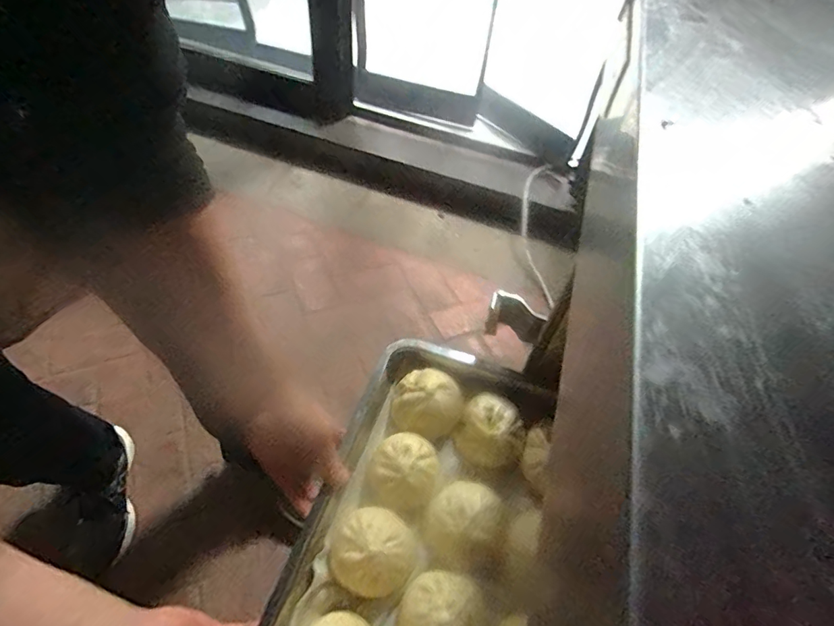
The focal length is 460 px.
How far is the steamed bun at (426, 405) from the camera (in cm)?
54.6
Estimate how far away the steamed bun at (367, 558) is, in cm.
45.8
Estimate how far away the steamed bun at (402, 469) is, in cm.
50.0
